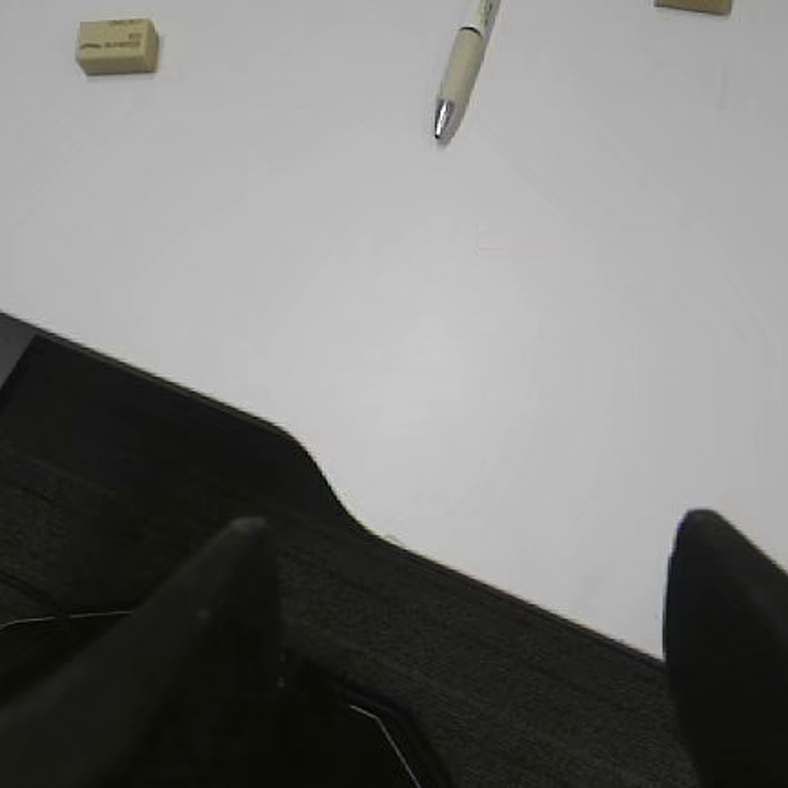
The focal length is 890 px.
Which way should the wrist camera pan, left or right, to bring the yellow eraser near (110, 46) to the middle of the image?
left
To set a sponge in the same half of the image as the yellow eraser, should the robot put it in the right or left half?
left
